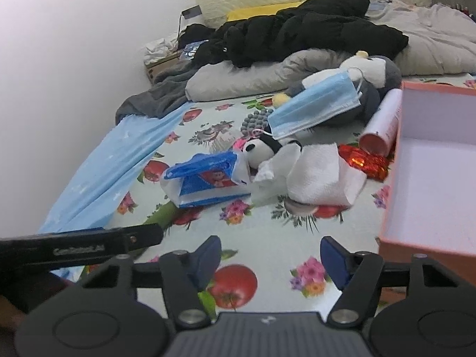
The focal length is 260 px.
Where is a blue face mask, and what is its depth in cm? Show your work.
Location: (334, 95)
Edge pixels: (306, 88), (322, 122)
Span in pixels = sqrt((322 - 306)^2 + (122 - 88)^2) = 38 px
Real span: about 6.9 cm
Depth = focal length * real span / span in pixels = 260 * 6.9 / 38 = 47.2 cm
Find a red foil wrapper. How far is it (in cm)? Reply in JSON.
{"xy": [373, 165], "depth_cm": 40.9}
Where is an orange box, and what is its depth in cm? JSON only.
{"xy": [467, 201], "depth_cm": 31.4}
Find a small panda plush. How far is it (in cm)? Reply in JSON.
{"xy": [262, 148], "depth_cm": 46.5}
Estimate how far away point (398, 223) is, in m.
0.33
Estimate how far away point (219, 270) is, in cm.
35.1
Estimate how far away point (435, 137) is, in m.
0.42
